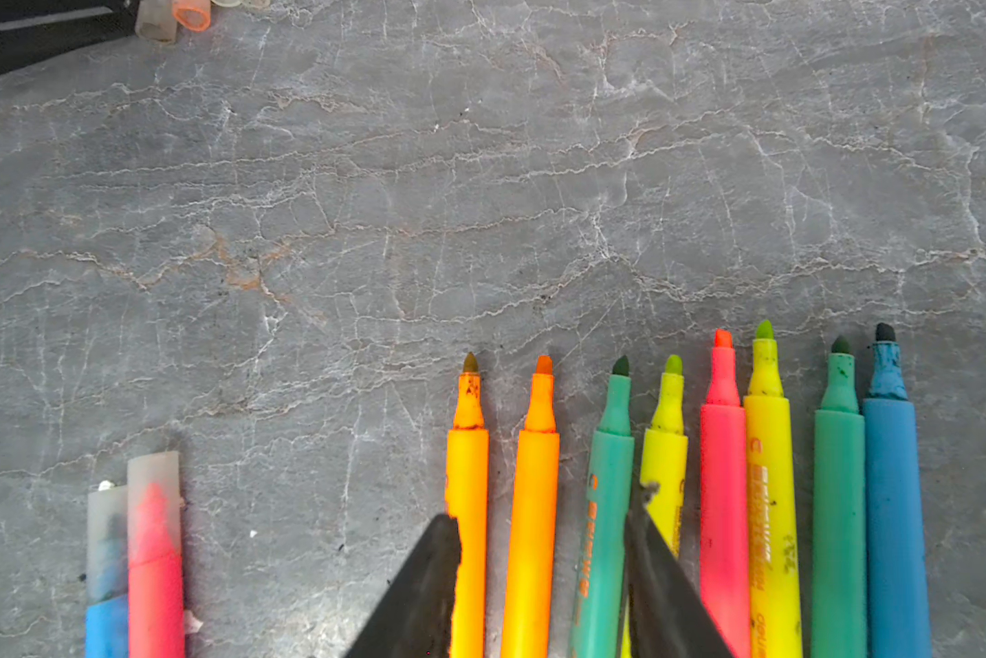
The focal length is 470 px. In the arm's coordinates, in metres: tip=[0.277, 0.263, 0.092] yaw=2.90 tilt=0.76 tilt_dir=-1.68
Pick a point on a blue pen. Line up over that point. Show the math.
Blue pen: pixel (105, 623)
Going straight down, the gripper lands at: (557, 492)
Gap right in the picture ≈ -0.156 m
Gap up in the picture ≈ -0.039 m
Picture right, in the arm's axes = (cos(yaw), sin(yaw)) = (cos(2.90), sin(2.90)) = (-0.971, 0.239)
Picture up, in the arm's axes = (-sin(yaw), cos(yaw)) = (-0.239, -0.971)
Move = gap right * picture right + gap up * picture up = -0.156 * (-0.971, 0.239) + (-0.039) * (-0.239, -0.971) = (0.161, 0.001) m
Target = tip + move = (0.277, 0.263) + (0.161, 0.001) = (0.438, 0.264) m
Length of the move = sqrt(0.161^2 + 0.001^2) = 0.161 m
Lined up already (within 0.02 m)? 0.161 >= 0.02, so no
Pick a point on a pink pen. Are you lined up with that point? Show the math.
Pink pen: pixel (155, 593)
Going straight down, the gripper lands at: (557, 492)
Gap right in the picture ≈ -0.141 m
Gap up in the picture ≈ -0.030 m
Picture right, in the arm's axes = (cos(yaw), sin(yaw)) = (cos(2.90), sin(2.90)) = (-0.971, 0.239)
Picture up, in the arm's axes = (-sin(yaw), cos(yaw)) = (-0.239, -0.971)
Move = gap right * picture right + gap up * picture up = -0.141 * (-0.971, 0.239) + (-0.030) * (-0.239, -0.971) = (0.144, -0.005) m
Target = tip + move = (0.277, 0.263) + (0.144, -0.005) = (0.421, 0.258) m
Length of the move = sqrt(0.144^2 + (-0.005)^2) = 0.144 m
Lined up (within 0.02 m)? 0.144 >= 0.02, so no
